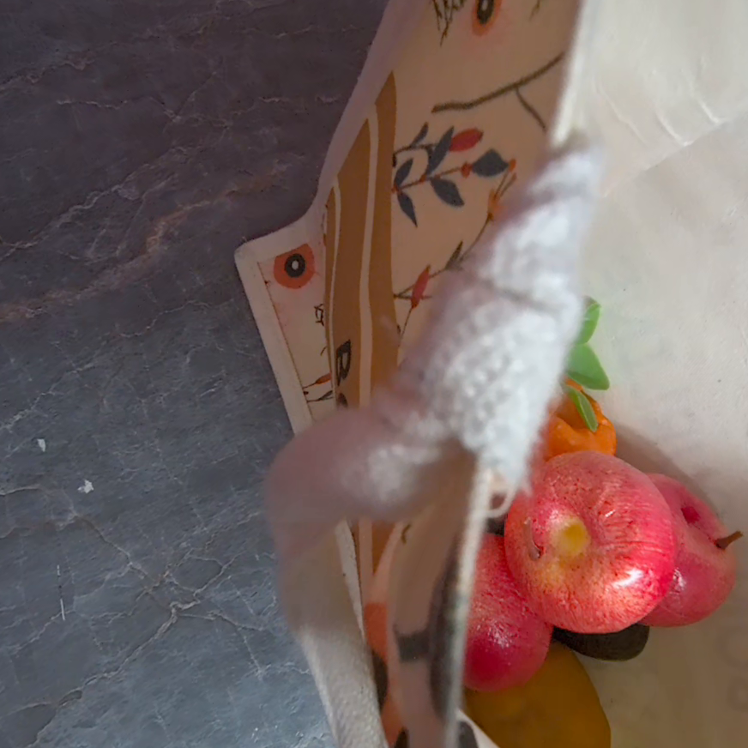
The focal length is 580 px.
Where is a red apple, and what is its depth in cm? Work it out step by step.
Position in the image: (590, 523)
Edges: (506, 542), (674, 542)
Apparent size = 674 - 506 = 168 px
True size ≈ 5.6 cm
Distance = focal length · true size / apparent size = 580 · 5.6 / 168 = 19.3 cm
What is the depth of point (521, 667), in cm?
23.2
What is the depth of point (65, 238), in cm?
30.3
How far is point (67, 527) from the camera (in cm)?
28.8
